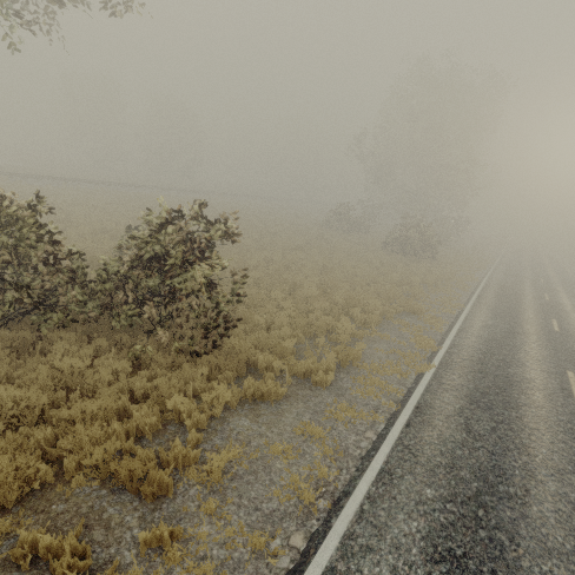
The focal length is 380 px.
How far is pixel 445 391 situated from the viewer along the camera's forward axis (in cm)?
945

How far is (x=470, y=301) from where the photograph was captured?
19485 mm

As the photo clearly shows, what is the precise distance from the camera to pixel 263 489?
577 centimetres

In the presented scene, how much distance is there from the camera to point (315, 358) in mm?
9793

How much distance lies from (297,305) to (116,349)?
6.65 metres

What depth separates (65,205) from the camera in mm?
23868

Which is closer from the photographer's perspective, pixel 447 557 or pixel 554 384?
pixel 447 557

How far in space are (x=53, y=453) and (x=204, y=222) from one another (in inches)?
233

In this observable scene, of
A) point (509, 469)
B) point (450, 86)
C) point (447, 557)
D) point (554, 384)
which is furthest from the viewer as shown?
point (450, 86)

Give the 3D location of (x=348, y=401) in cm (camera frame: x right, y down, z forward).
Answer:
(140, 263, 861)

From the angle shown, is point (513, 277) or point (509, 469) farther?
point (513, 277)

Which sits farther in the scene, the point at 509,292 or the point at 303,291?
the point at 509,292

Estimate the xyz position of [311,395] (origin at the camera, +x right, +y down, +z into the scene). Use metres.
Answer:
(0.56, 2.49, 8.59)

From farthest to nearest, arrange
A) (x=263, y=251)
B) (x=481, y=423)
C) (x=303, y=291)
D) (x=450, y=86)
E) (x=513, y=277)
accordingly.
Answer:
(x=450, y=86) → (x=513, y=277) → (x=263, y=251) → (x=303, y=291) → (x=481, y=423)

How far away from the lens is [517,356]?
12560mm

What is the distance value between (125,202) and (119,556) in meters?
30.8

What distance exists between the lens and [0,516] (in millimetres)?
4725

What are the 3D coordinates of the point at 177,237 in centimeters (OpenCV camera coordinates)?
(-237, -107, 815)

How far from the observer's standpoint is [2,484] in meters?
4.81
